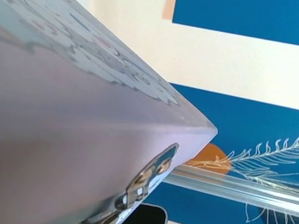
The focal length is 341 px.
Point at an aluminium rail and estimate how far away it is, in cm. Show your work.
Pixel: (273, 197)
Edges: (270, 209), (276, 187)
Size in the image = √((276 - 270)² + (209 - 187)²) = 23 px
True size ≈ 5.5 cm
Distance = focal length × true size / size in the image = 341 × 5.5 / 23 = 81.5 cm
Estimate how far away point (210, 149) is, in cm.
76.1
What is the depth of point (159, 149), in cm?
10.0
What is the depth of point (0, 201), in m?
0.056
